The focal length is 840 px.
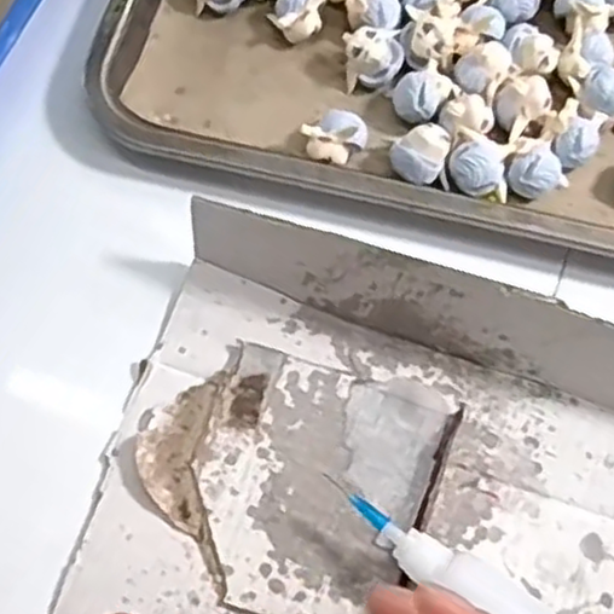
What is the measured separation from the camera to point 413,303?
13.18 inches

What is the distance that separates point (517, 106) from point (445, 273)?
10.3 cm

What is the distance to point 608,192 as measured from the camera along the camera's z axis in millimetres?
383

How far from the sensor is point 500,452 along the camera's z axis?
34.2 cm

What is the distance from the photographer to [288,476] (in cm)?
33.5

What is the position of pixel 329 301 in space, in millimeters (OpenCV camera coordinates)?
(9, -2, 350)

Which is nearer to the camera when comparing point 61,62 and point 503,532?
point 503,532

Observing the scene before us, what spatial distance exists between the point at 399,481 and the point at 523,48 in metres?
0.205

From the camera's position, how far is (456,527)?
0.332 meters

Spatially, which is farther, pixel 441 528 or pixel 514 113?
pixel 514 113

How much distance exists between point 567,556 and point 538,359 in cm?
7.7

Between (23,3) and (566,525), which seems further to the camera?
(23,3)

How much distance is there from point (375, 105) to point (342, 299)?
0.350 feet

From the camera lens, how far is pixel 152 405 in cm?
34.4

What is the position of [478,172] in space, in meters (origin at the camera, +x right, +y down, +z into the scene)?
(0.074, -0.058, 0.364)

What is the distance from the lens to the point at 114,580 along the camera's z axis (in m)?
0.322

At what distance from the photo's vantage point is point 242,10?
41.3 centimetres

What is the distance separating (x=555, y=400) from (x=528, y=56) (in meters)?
0.158

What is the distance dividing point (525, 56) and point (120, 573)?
28.4cm

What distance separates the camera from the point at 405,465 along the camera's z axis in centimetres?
33.5

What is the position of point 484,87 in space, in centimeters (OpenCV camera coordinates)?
(8.0, -9.9, 38.0)
